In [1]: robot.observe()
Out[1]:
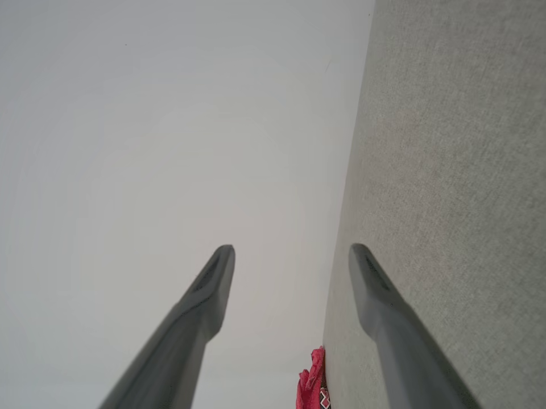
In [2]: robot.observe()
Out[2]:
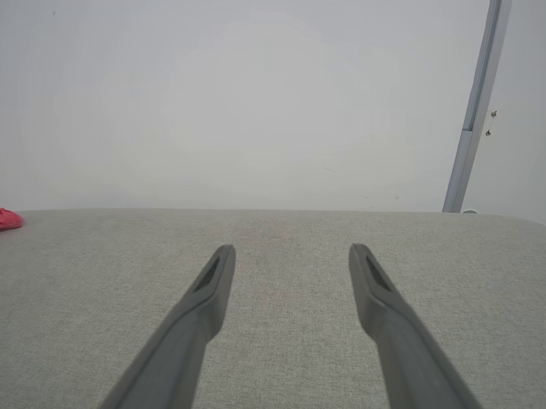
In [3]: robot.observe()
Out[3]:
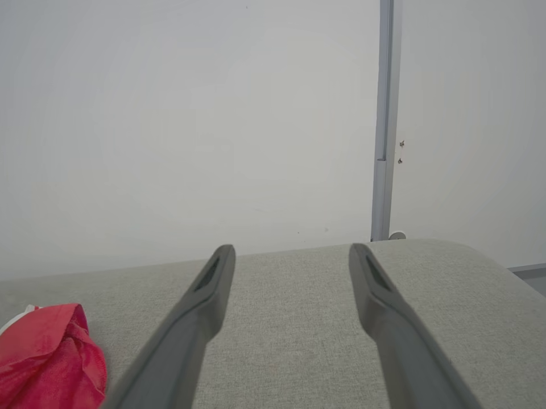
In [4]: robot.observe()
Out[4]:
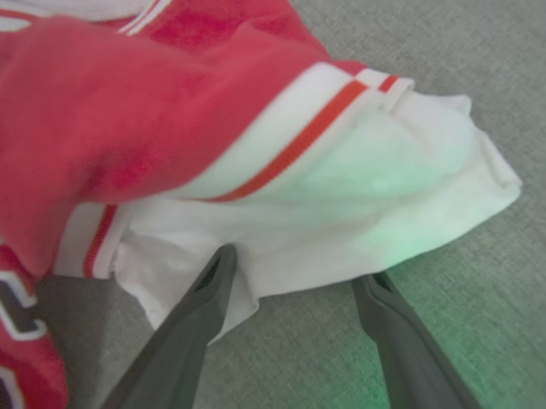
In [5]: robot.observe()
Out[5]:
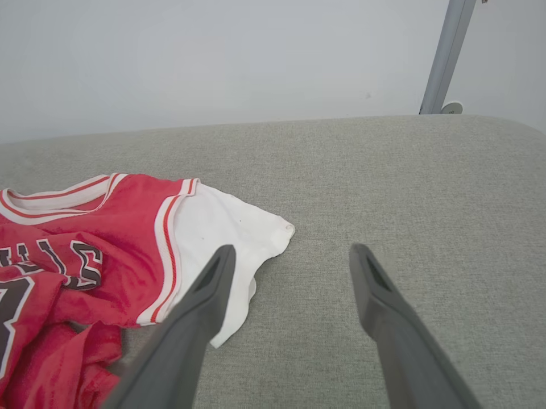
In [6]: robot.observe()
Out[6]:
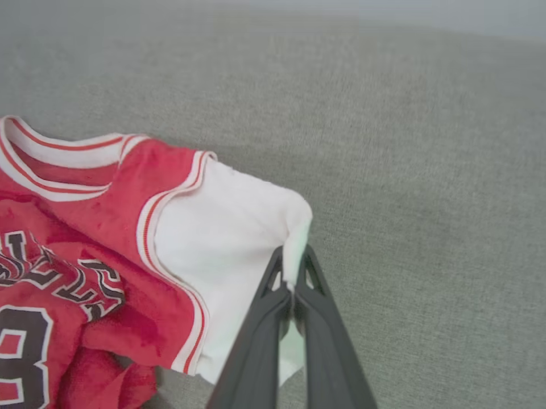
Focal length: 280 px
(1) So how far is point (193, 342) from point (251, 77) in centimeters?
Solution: 21.8cm.
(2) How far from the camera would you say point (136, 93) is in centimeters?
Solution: 26.8cm.
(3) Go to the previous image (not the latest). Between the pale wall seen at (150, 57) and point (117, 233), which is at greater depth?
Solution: The pale wall seen at (150, 57).
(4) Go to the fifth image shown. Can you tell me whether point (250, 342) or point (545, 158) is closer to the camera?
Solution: Point (250, 342).
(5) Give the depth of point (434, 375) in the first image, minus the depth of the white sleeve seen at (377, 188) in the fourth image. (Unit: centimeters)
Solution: -2.6cm.
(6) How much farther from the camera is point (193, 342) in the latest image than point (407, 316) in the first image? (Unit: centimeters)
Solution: 11.5cm.
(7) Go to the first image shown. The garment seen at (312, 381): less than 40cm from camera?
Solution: No.
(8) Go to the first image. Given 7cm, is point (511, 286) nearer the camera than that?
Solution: No.
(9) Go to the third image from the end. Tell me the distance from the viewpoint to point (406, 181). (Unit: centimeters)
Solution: 8.2cm.
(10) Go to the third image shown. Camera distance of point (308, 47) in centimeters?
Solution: 51.8cm.
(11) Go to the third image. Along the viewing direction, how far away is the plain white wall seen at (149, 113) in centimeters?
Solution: 53.8cm.
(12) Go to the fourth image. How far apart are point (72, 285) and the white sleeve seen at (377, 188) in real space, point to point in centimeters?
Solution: 11.8cm.
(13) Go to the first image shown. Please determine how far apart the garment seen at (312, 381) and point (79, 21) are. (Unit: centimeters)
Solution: 81.0cm.
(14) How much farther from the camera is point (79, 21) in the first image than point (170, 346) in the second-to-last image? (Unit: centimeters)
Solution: 44.3cm.
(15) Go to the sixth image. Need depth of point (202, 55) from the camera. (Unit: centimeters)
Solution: 27.2cm.
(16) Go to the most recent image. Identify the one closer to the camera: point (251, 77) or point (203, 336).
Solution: Point (203, 336).
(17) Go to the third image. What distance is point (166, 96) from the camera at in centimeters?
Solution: 53.0cm.
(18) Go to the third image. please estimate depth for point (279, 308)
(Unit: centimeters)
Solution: 31.1cm.
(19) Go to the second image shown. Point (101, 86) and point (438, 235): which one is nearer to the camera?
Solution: Point (438, 235).
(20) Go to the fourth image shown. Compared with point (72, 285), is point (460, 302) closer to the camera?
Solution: Yes.
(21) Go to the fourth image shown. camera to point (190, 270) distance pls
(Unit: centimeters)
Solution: 9.7cm.
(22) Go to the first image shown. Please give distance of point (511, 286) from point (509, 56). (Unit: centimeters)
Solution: 11.2cm.
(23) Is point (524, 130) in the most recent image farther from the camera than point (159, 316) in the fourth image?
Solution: Yes.
